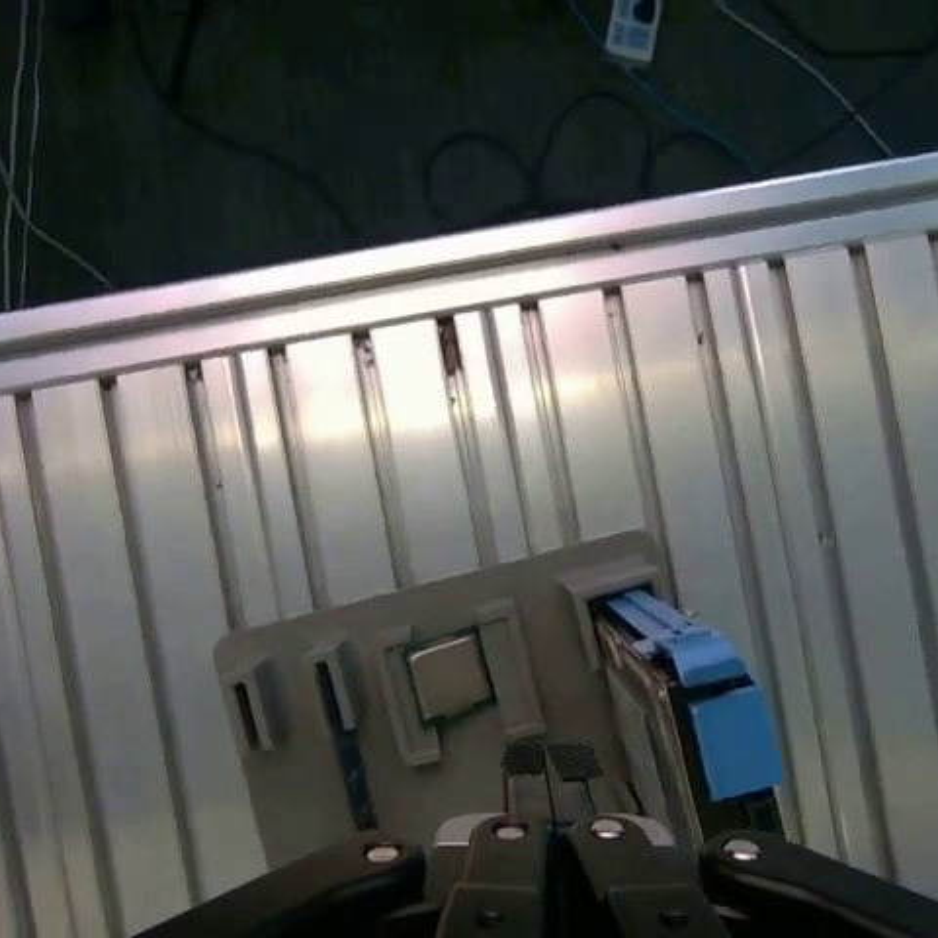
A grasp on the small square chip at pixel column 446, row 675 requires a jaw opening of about 3.2 centimeters.
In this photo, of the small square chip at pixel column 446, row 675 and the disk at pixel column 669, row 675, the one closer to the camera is the disk.
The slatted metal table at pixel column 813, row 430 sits 36.8 centimeters from the camera.
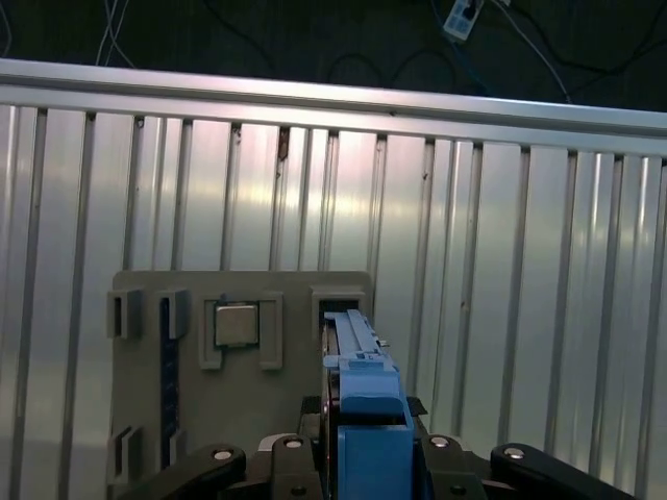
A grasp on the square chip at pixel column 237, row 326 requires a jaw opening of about 3.2 centimeters.
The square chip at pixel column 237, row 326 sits 32.0 centimeters from the camera.
